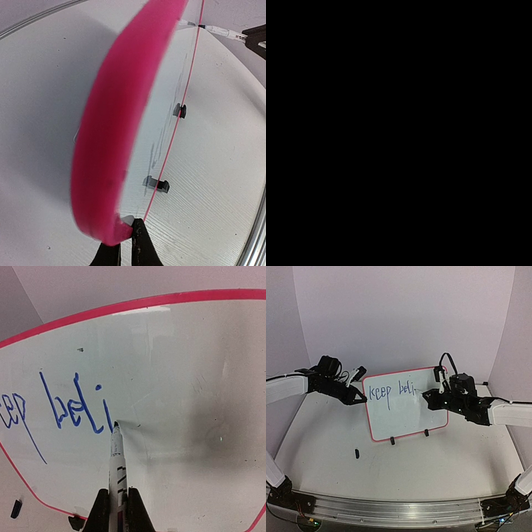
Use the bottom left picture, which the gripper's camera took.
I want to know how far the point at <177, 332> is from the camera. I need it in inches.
4.8 in
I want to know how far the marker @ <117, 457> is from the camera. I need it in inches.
4.5 in
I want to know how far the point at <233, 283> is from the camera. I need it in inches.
13.6 in
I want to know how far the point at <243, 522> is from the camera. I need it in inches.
7.5 in
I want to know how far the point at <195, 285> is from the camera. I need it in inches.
15.3 in
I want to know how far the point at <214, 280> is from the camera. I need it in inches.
14.2 in
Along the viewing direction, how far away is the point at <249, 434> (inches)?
5.6 in
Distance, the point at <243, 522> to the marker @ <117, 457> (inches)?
8.6 in
